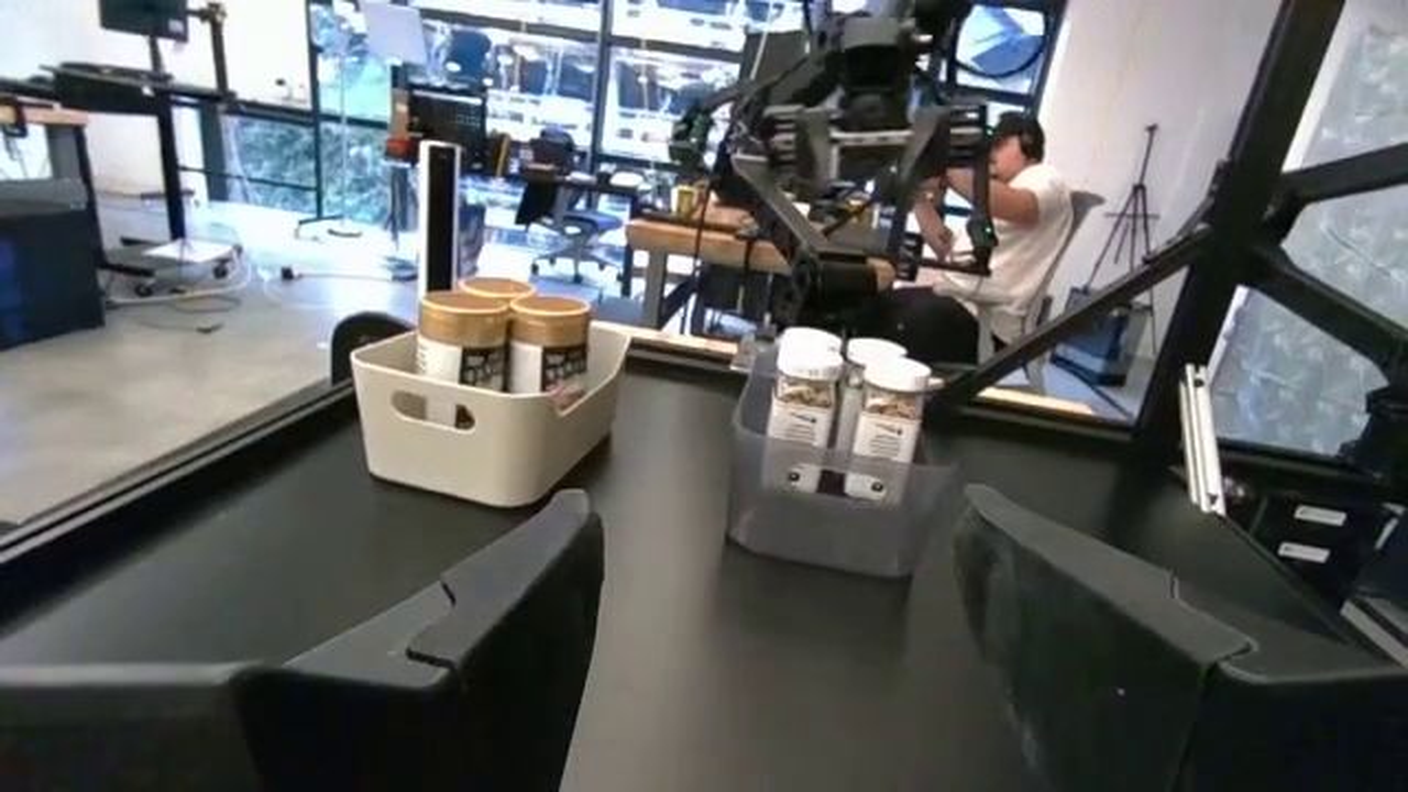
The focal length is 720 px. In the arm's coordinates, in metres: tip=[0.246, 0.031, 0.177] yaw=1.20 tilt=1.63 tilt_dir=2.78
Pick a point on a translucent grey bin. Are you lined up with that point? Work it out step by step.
Translucent grey bin: pixel (848, 496)
Where the gripper would land if lowered vertically: below the image
Error right in the image ≈ 0.088 m
Error up in the image ≈ 0.298 m
Image right, in the arm's axes = (cos(yaw), sin(yaw)) = (cos(1.20), sin(1.20)) = (0.362, 0.932)
Image up, in the arm's axes = (-sin(yaw), cos(yaw)) = (-0.932, 0.362)
Move = error right × image right + error up × image up = 0.088 × (0.362, 0.932) + 0.298 × (-0.932, 0.362) = (-0.246, 0.190) m
Goal = tip + move = (0.246, 0.031) + (-0.246, 0.190) = (0.000, 0.221) m
Length of the move = √((-0.246)² + 0.190²) = 0.311 m
Lined up (within 0.02 m)? 0.311 ≥ 0.02, so no
